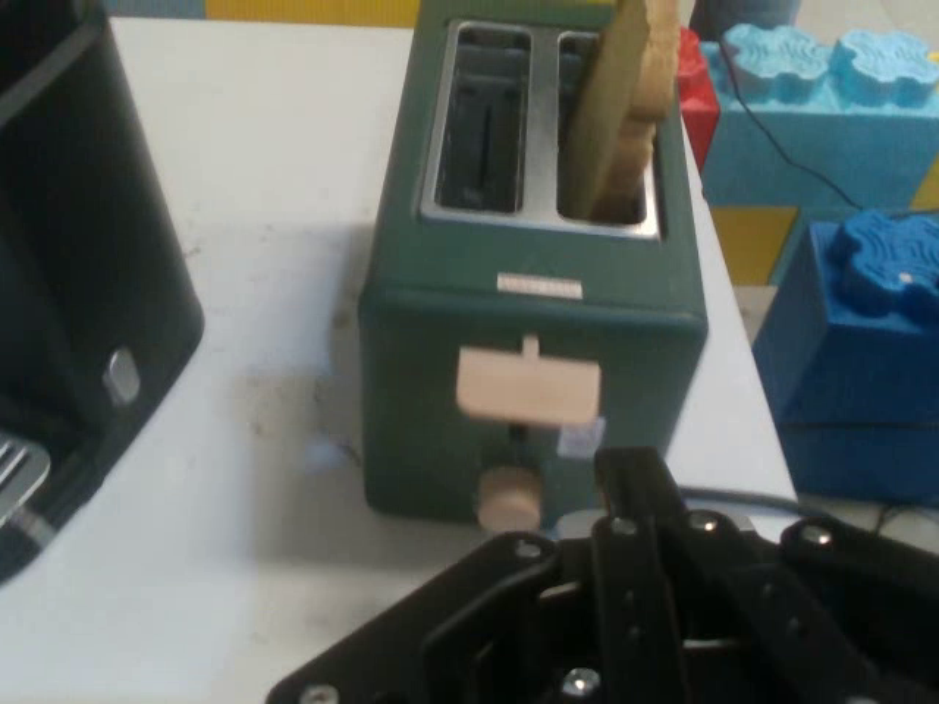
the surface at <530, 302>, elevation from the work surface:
15.6 centimeters
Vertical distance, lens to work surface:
37.6 centimeters
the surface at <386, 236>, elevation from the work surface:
15.6 centimeters
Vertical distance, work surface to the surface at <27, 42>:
17.2 centimeters
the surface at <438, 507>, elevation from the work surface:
1.9 centimeters
